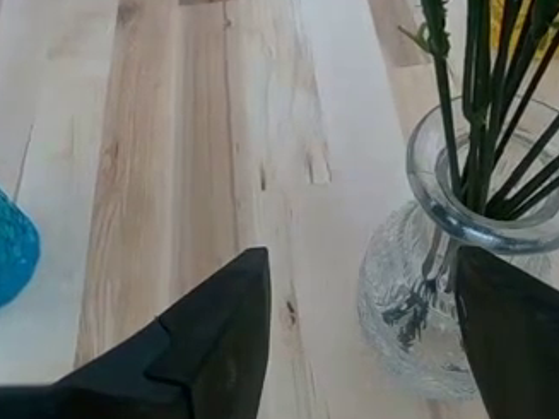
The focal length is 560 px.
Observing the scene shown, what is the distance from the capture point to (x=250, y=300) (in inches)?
3.28

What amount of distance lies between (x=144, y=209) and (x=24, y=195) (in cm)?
7.1

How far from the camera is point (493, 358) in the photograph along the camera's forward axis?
0.286ft

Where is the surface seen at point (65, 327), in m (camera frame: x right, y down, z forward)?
(-0.102, 0.056, 0.276)

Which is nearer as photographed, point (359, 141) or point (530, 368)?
point (530, 368)

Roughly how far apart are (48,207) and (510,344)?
0.283 m

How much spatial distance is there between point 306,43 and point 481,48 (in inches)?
9.87

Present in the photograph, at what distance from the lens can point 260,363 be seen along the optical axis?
93mm

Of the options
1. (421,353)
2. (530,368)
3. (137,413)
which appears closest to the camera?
(137,413)

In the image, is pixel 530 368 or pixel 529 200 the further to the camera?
pixel 529 200

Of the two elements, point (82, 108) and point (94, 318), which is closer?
point (94, 318)

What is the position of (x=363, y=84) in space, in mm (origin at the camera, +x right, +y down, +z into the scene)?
(52, -76, 335)

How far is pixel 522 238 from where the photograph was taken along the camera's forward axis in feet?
0.476

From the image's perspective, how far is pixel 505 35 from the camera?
4.55 inches

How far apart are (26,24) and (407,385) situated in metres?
0.349

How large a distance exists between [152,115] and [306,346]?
17.0 centimetres

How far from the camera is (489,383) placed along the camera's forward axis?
0.089 meters

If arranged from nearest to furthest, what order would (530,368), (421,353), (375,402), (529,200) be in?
(530,368)
(529,200)
(421,353)
(375,402)

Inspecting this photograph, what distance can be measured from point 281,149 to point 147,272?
99 mm

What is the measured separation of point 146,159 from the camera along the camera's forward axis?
323 mm

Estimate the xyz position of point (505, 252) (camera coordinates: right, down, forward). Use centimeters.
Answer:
(6.1, 1.2, 14.8)

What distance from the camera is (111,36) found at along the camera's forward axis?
0.381 meters

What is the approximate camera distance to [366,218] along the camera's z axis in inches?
11.34
